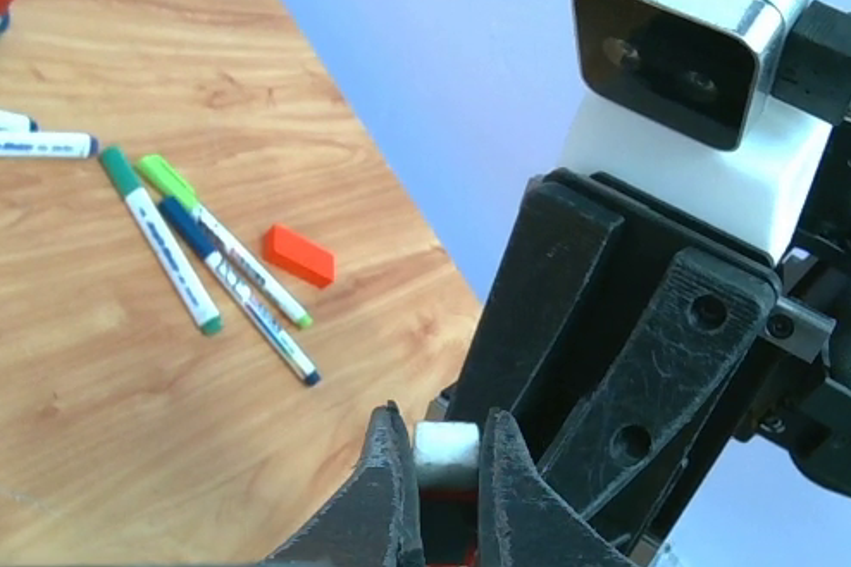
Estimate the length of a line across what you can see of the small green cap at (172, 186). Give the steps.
Real span ≈ 4.0 cm
Edge pixels: (144, 158), (194, 208)
Apparent span = √((194 - 144)² + (208 - 158)²) = 71 px
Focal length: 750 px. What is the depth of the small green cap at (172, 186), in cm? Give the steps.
Distance from the camera = focal length · real span / apparent span = 750 · 4.0 / 71 = 42.3 cm
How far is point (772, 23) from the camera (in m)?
0.135
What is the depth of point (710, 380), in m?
0.157
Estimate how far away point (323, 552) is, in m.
0.080
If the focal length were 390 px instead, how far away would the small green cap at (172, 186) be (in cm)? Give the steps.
Distance from the camera = focal length · real span / apparent span = 390 · 4.0 / 71 = 22.0 cm
